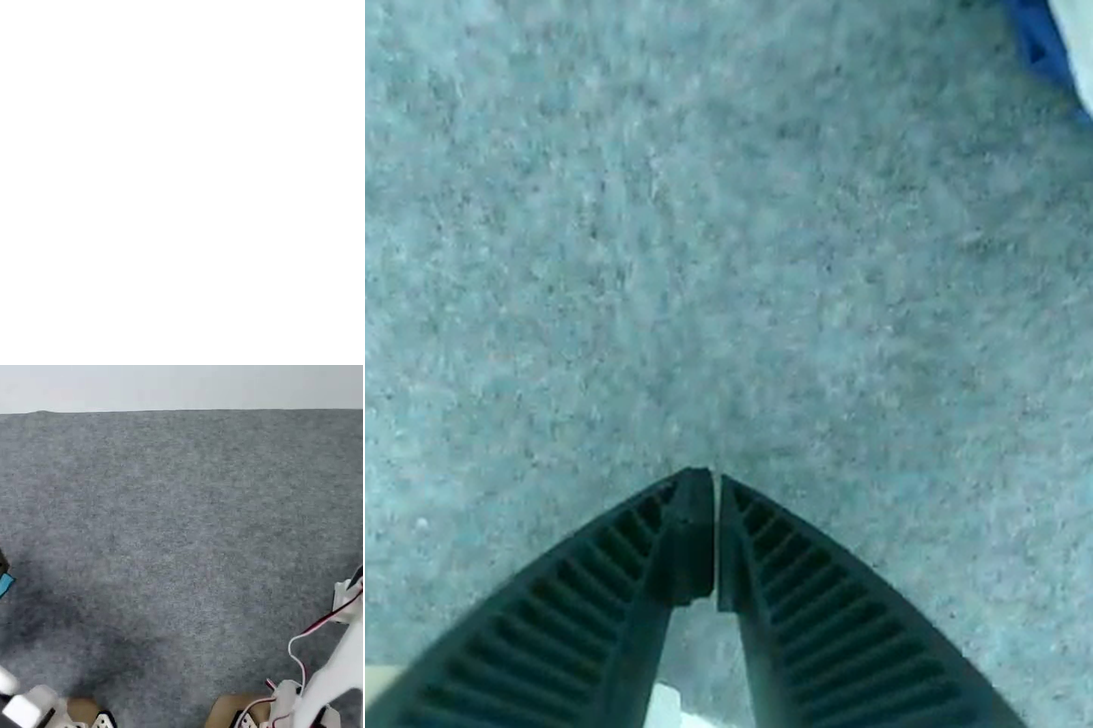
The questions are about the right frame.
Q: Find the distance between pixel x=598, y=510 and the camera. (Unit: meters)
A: 0.246
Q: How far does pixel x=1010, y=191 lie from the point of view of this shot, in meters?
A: 0.217
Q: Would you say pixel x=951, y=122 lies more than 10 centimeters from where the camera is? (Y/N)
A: Y.
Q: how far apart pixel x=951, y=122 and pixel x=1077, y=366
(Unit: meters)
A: 0.076
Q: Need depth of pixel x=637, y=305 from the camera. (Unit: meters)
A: 0.231
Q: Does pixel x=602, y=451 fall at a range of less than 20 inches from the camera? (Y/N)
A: Y.
